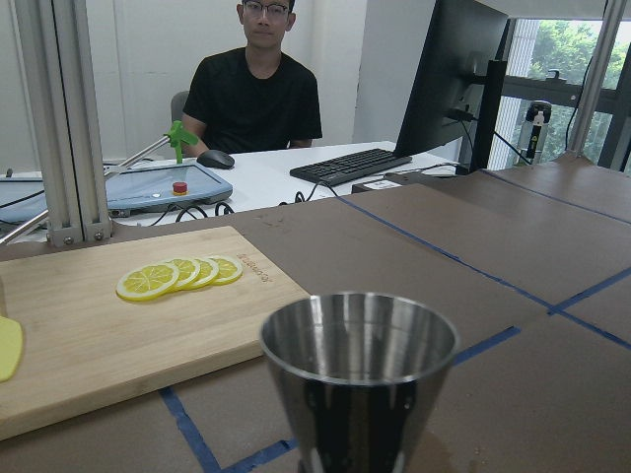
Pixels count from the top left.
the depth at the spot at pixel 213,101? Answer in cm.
166.4
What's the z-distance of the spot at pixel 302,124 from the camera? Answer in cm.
172.6
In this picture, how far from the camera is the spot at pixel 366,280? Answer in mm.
529
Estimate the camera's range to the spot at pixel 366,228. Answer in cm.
67.4
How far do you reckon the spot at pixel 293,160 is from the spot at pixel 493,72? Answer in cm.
61.0
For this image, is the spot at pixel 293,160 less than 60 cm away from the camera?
No
